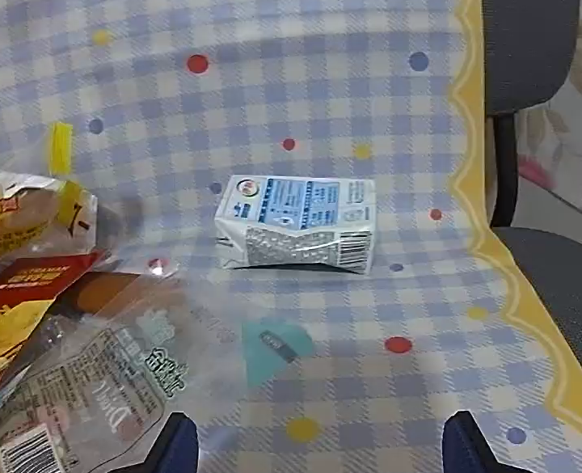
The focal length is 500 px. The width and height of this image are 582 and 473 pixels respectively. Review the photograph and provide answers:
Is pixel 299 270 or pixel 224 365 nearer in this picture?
pixel 224 365

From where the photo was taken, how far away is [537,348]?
0.246 m

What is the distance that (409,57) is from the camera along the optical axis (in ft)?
1.127

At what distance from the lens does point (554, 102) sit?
482 mm

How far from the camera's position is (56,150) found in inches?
13.51

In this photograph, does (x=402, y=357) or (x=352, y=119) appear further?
(x=352, y=119)

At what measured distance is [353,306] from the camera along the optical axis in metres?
0.295

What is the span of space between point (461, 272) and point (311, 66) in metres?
0.178

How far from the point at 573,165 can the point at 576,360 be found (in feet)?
1.067

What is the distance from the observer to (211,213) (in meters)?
0.389

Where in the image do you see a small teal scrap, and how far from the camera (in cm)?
(276, 350), 26.4 cm

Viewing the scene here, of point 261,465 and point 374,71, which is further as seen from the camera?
point 374,71

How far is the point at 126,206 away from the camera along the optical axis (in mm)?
378

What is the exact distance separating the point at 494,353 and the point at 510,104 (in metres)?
0.211

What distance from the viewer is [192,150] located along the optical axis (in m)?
0.369

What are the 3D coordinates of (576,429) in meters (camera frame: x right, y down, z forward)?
(0.136, 0.088, 0.195)

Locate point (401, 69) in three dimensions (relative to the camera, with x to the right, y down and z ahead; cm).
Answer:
(7.9, -12.5, 34.7)

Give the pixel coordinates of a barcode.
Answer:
[31, 465]

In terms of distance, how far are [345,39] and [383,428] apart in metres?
0.260
